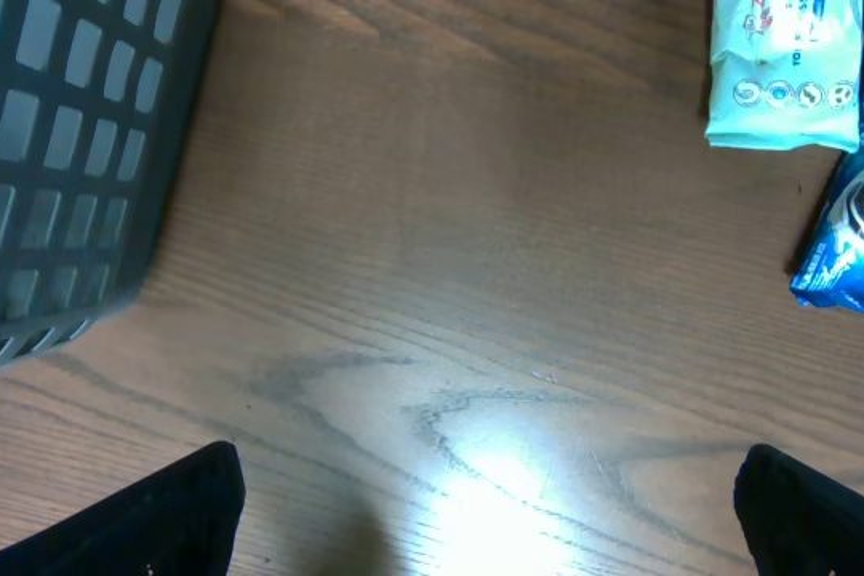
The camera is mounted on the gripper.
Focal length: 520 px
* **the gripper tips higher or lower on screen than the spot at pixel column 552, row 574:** higher
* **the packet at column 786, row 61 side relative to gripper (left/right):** right
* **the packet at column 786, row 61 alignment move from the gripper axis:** 6.0 in right; 2.4 in up
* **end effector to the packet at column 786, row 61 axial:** 8.3 in
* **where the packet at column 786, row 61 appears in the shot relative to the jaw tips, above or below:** above
